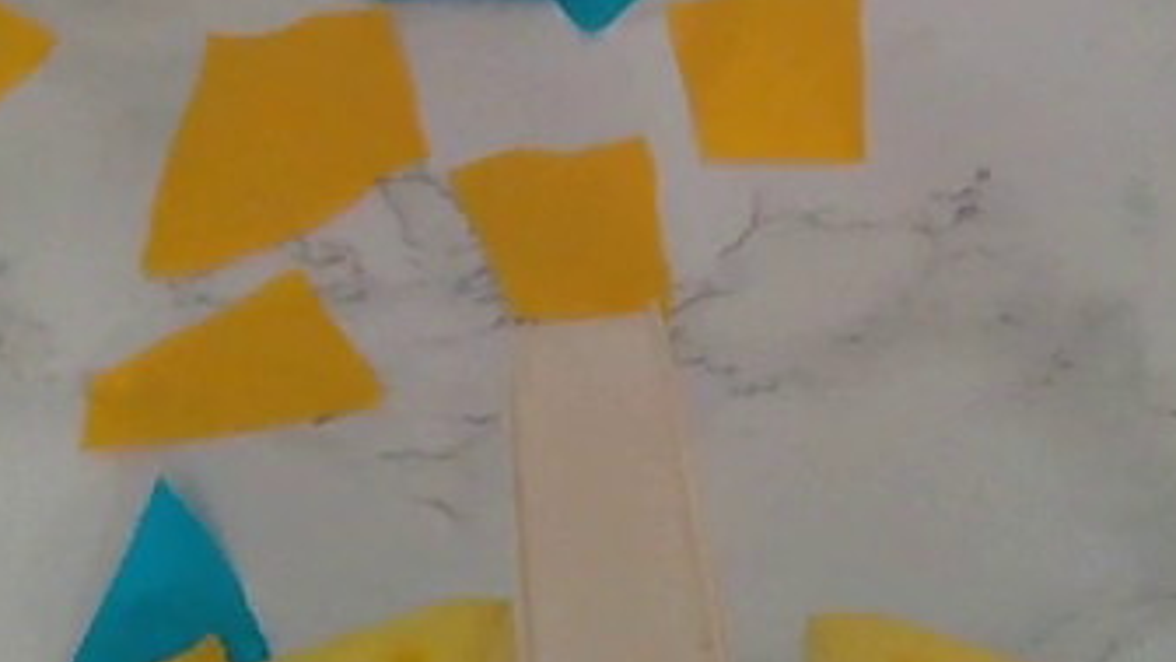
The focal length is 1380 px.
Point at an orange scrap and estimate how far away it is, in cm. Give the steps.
Pixel: (561, 229)
Opposite edges: (480, 244), (661, 221)
Size in the image = sqrt((661 - 480)^2 + (244 - 221)^2) = 182 px
Actual size ≈ 4.3 cm
Depth = focal length * actual size / size in the image = 1380 * 4.3 / 182 = 32.6 cm
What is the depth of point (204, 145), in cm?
34.4
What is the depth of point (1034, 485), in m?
0.293
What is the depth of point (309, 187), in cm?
33.7
